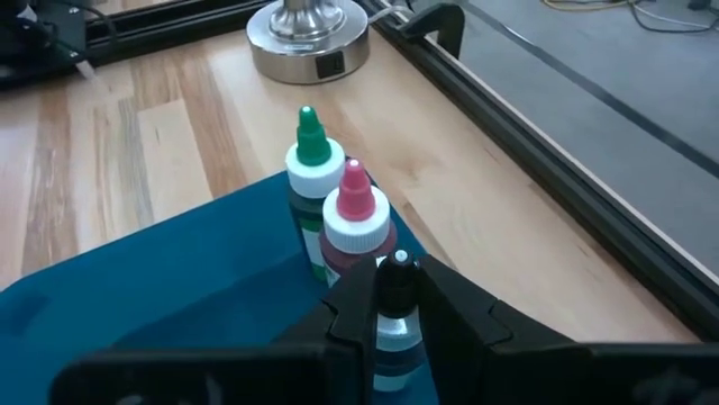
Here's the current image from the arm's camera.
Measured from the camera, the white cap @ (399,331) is 10.8 centimetres away.
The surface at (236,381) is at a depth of 3.6 centimetres.
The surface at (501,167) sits 28.7 centimetres from the camera.
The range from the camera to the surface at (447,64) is 35.5 centimetres.
